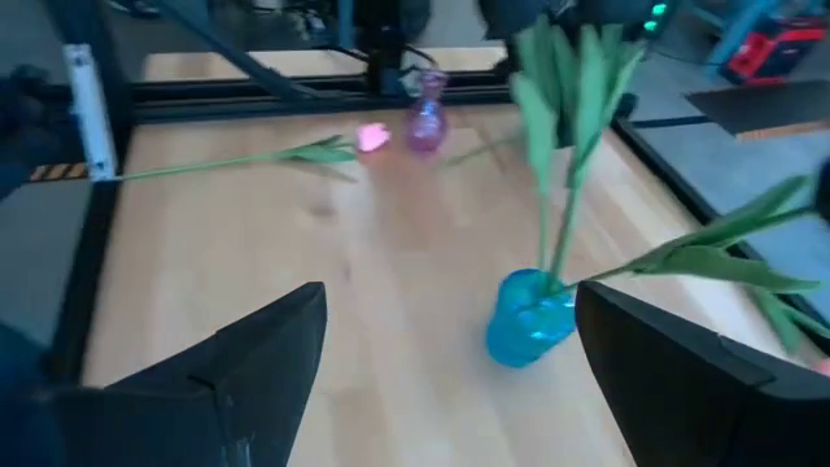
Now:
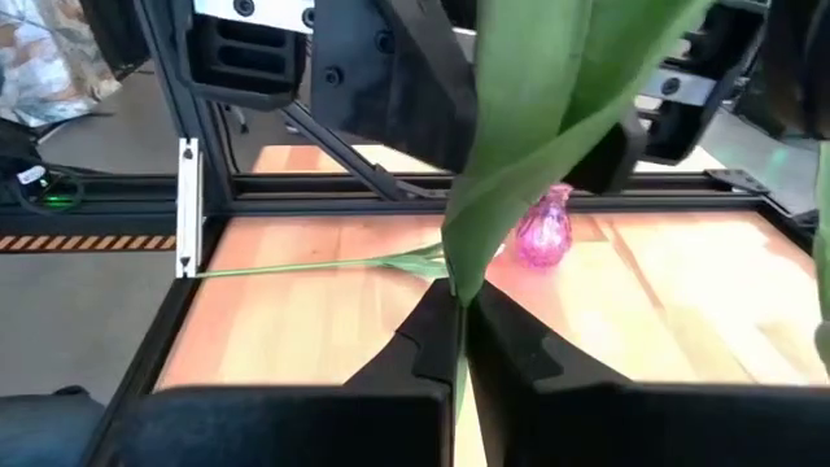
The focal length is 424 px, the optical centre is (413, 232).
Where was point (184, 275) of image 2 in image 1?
[103, 179]
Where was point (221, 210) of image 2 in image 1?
[123, 118]
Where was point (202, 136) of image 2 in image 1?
[94, 41]
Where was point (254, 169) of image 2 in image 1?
[146, 77]
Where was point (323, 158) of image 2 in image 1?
[216, 65]
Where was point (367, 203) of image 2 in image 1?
[266, 105]
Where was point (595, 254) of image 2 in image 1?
[464, 139]
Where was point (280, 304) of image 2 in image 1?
[203, 196]
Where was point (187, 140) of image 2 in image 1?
[76, 46]
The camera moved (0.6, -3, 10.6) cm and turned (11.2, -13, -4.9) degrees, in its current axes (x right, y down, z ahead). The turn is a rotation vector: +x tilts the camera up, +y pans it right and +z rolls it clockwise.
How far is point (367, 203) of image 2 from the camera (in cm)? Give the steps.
Match in image 1: (266, 105)
Lens distortion: small
Corrected for the turn = (266, 105) rotated by (-11.2, 13, 4.9) degrees = (378, 188)
Disparity in y = 188 - 203 = -15 px
Pixels from centre = 188 - 232 = -44 px
Depth = (focal length × move down - pixels from centre × move ahead) / disparity = (424 × (-3) - (-44) × 10.6) / (-15) = (-1272 - (-466.4)) / (-15) = -805.6 / (-15) = 53.7 cm
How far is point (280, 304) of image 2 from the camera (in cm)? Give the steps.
Match in image 1: (203, 196)
Lens distortion: small
Corrected for the turn = (203, 196) rotated by (-11.2, 13, 4.9) degrees = (313, 266)
Disparity in y = 266 - 304 = -38 px
Pixels from centre = 266 - 232 = 34 px
Depth = (focal length × move down - pixels from centre × move ahead) / disparity = (424 × (-3) - 34 × 10.6) / (-38) = (-1272 - 360.4) / (-38) = -1632.4 / (-38) = 43.0 cm
